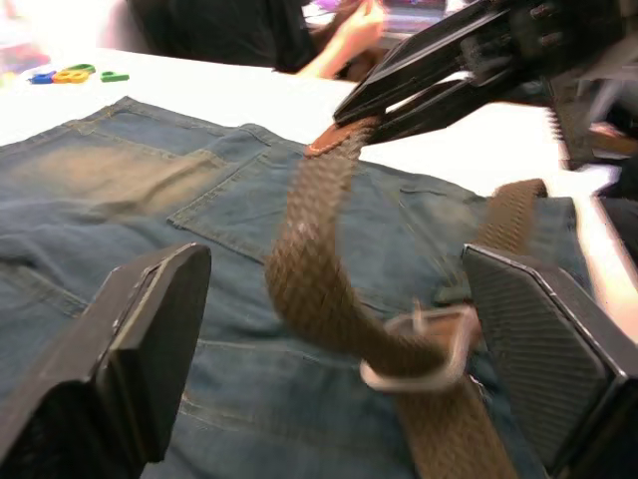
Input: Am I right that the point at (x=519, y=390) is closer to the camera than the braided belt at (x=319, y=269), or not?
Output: yes
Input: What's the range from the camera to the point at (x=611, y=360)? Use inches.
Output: 2.1
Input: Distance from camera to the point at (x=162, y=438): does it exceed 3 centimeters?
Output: yes
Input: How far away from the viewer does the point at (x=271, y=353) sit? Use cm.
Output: 20.5
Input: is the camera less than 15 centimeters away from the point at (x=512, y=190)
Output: no
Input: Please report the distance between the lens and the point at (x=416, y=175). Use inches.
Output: 14.4
